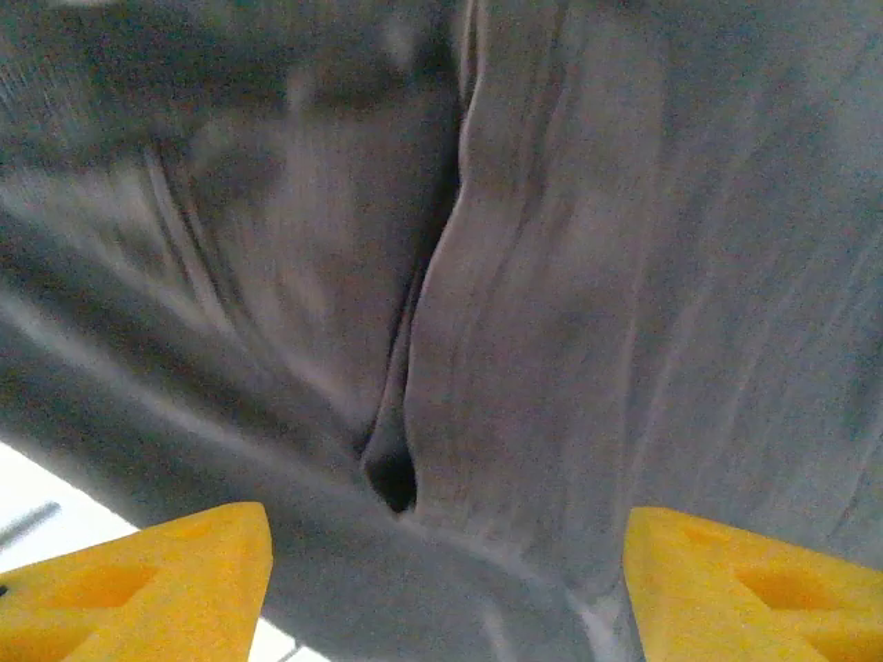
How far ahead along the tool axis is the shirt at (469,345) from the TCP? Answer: 94 mm
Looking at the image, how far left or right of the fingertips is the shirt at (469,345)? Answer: 8 mm right
